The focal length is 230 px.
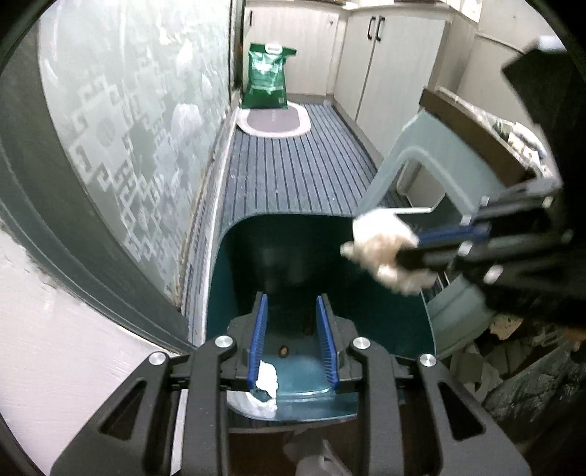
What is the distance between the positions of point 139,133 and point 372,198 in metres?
0.349

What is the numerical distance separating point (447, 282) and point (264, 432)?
2.066ft

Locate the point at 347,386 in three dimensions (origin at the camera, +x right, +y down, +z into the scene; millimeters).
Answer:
(20, 50, 65)

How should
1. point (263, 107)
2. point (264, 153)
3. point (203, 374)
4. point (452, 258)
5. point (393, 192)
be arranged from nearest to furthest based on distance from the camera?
1. point (203, 374)
2. point (452, 258)
3. point (393, 192)
4. point (264, 153)
5. point (263, 107)

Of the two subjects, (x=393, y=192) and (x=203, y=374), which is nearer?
(x=203, y=374)

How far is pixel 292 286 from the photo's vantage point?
0.394 meters

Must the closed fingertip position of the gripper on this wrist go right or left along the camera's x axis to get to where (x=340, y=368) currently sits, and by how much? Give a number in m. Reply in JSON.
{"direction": "right", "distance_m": 0.018}

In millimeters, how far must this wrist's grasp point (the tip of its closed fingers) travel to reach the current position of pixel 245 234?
156

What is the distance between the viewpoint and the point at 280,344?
1.406 ft

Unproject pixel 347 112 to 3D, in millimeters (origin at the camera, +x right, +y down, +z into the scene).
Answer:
(312, -722, 1067)

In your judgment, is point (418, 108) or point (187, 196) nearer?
point (187, 196)

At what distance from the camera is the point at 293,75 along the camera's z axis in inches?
43.27

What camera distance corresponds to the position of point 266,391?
35.8 centimetres

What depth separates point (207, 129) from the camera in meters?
0.513

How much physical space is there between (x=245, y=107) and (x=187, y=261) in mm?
1104

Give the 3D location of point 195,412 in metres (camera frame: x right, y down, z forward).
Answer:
(-0.027, 0.047, 0.045)

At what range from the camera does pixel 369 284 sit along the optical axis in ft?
1.081

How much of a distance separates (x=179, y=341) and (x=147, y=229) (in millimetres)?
160

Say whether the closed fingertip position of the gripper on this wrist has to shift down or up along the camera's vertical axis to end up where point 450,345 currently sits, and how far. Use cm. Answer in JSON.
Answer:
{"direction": "down", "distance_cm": 9.1}

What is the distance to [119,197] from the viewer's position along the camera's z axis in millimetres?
173

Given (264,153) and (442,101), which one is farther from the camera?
(264,153)

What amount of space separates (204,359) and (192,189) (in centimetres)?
43.0

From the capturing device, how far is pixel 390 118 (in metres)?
0.688

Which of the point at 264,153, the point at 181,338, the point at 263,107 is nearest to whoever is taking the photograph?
the point at 181,338

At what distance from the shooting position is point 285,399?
350 mm

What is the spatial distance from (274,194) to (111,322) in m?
0.634

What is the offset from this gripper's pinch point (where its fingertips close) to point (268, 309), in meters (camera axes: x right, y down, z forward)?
(-0.047, 0.106, 0.329)
